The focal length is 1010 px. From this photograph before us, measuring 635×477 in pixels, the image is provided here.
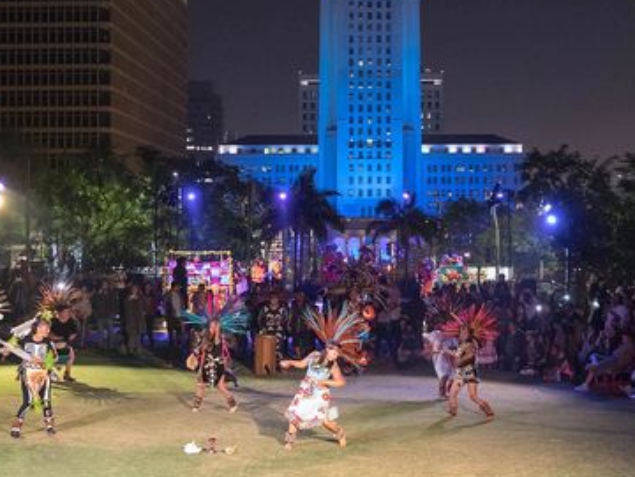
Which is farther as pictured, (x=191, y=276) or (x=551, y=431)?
(x=191, y=276)

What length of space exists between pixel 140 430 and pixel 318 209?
49.5 m

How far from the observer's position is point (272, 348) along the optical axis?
22458 mm

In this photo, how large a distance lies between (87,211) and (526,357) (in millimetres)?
36502

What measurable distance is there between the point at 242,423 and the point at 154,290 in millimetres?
16376

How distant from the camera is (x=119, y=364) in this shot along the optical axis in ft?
79.9

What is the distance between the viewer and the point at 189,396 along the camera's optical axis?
18.7 m

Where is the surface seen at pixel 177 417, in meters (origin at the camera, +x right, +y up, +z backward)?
(-2.23, -2.84, -16.00)

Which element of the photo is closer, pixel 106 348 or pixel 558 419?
pixel 558 419

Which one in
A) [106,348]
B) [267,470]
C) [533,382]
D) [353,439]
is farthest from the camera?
[106,348]

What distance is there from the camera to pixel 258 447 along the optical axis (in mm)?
13498

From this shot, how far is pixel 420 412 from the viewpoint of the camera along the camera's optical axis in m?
16.9

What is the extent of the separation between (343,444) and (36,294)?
52.5ft

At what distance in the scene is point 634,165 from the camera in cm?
4952

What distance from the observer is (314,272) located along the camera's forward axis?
1896 inches

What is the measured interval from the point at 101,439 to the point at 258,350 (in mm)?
8542

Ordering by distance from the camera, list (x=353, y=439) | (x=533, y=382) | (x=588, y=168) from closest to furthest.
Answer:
1. (x=353, y=439)
2. (x=533, y=382)
3. (x=588, y=168)

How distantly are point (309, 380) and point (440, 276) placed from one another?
3565 centimetres

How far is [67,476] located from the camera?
1163 centimetres

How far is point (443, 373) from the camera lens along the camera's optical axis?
18.6m

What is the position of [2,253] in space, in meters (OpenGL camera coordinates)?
(-18.16, -0.86, -58.00)

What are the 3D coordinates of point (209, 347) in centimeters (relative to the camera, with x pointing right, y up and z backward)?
(-177, -177, -1639)

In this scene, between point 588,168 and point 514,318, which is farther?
point 588,168
